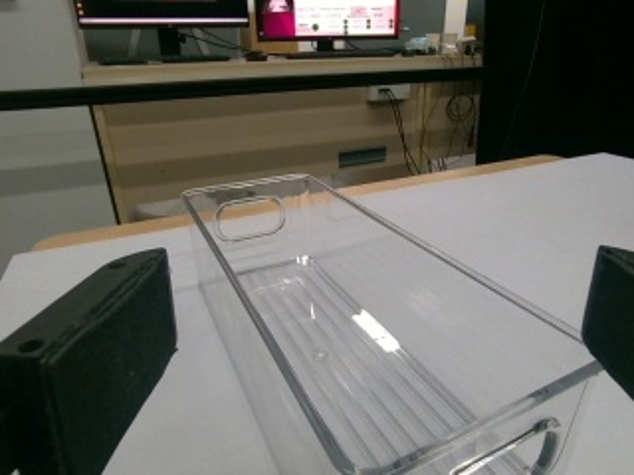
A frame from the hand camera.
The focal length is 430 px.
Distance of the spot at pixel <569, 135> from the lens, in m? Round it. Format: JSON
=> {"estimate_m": 1.38}
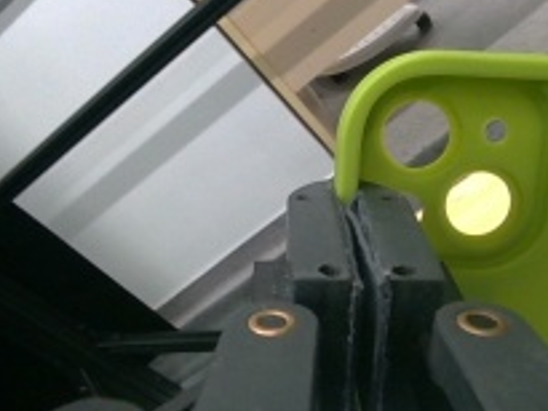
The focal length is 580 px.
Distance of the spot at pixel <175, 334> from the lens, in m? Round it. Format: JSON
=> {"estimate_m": 1.38}
